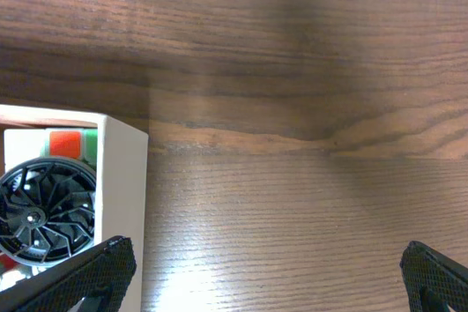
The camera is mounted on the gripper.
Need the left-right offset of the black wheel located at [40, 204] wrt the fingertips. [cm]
10.4 centimetres left
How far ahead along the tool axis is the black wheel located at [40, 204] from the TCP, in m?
0.038 metres
